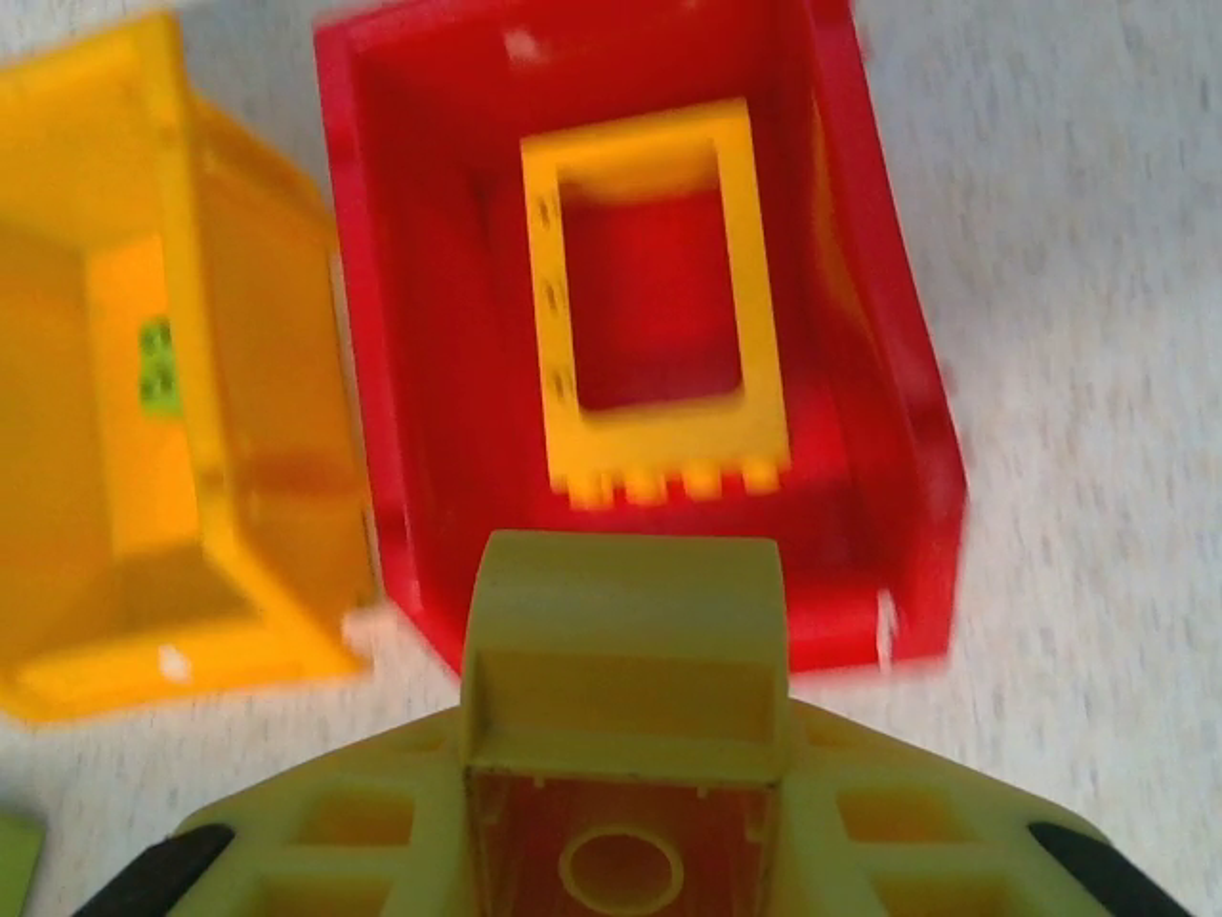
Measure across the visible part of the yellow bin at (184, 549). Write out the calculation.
True span ≈ 17.2 cm
Edge pixels: (185, 75), (185, 694)
Span in the image = 694 - 75 = 619 px
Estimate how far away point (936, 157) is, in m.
0.22
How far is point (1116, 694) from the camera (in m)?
0.20
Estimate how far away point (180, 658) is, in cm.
21.2
